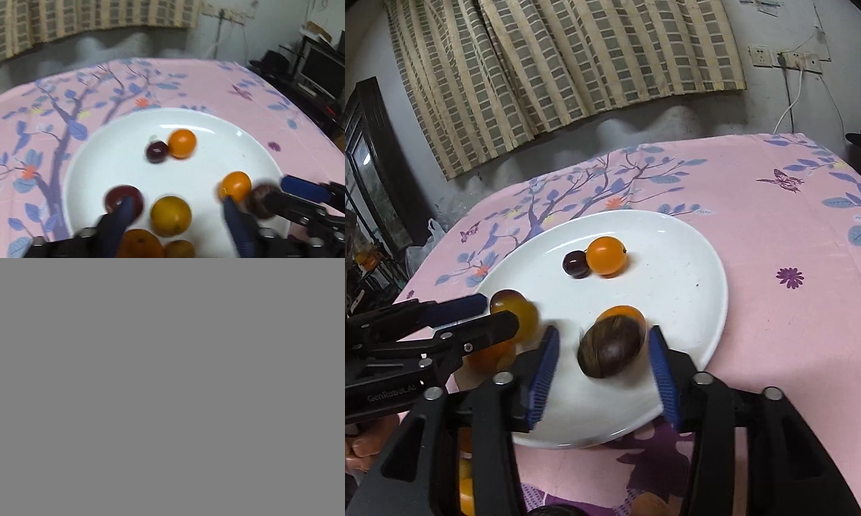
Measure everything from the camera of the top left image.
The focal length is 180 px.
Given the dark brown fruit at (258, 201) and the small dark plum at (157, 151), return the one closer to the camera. dark brown fruit
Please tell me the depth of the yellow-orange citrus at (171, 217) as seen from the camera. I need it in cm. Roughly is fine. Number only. 14
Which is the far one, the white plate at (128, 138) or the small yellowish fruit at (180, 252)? white plate
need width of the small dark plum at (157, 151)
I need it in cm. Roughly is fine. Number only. 3
